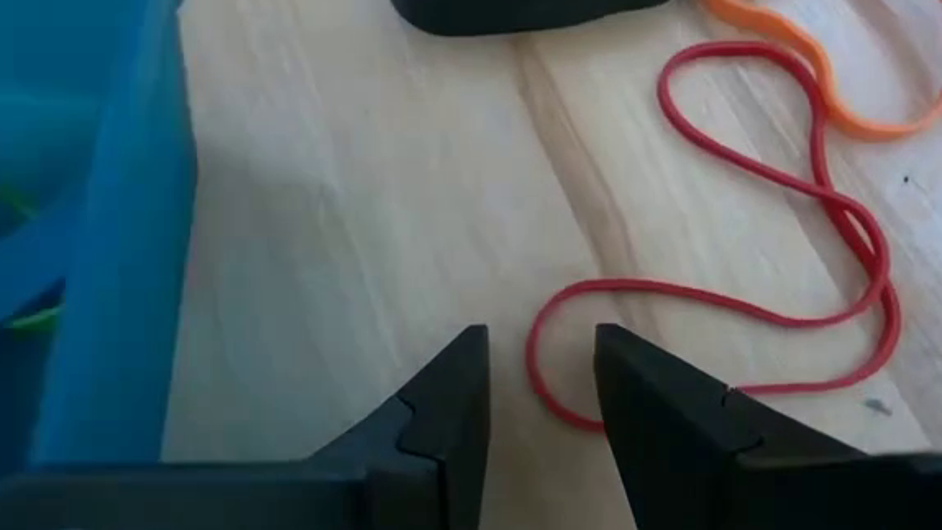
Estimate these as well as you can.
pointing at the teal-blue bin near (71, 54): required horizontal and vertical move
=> left 9.1cm, then up 5.6cm
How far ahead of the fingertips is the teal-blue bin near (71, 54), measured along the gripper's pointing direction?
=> 1.1cm
